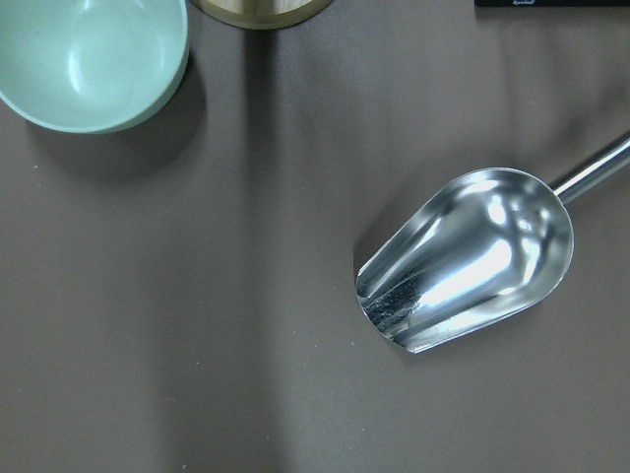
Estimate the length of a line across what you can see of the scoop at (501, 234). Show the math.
True size: about 9.8 cm
Opposite edges: (471, 171), (535, 304)
Size in the image = sqrt((535 - 471)^2 + (304 - 171)^2) = 148 px
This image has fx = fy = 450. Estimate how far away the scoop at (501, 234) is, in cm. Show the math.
Depth = focal length * true size / size in the image = 450 * 9.8 / 148 = 29.8 cm
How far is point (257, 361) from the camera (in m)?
0.34
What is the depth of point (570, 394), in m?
0.33
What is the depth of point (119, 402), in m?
0.34
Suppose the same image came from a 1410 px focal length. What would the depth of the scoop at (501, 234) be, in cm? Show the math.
Depth = focal length * true size / size in the image = 1410 * 9.8 / 148 = 93.4 cm
